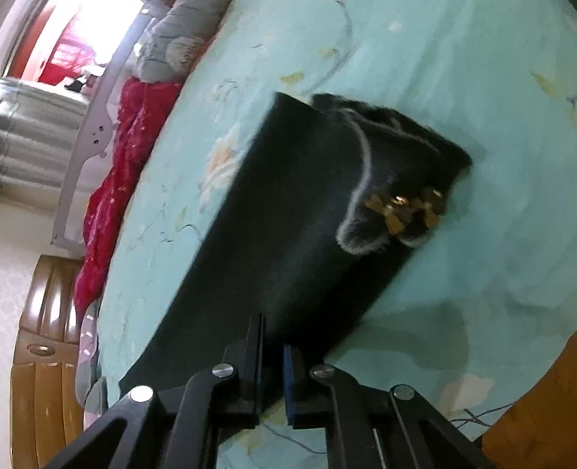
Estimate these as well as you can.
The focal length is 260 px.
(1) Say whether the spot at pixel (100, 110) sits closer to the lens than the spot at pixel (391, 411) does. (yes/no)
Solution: no
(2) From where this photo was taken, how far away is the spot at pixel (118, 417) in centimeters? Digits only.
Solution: 4.5
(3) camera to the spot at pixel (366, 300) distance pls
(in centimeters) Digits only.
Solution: 12.1
